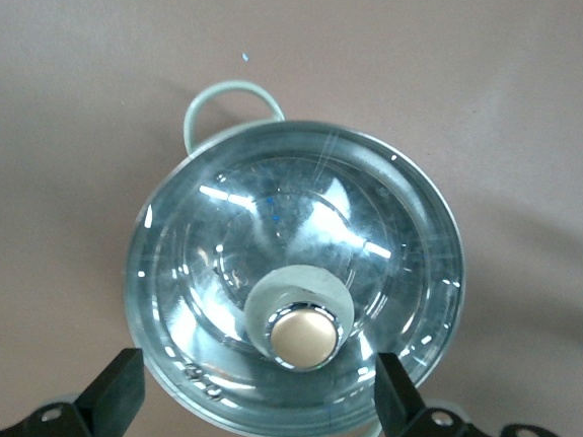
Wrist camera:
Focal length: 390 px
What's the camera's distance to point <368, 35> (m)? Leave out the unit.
0.38
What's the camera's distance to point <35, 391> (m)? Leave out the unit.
0.42
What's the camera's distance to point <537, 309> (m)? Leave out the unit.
0.45
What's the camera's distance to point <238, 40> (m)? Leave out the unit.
0.37
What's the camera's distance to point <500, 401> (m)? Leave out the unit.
0.47
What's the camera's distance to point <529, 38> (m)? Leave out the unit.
0.39
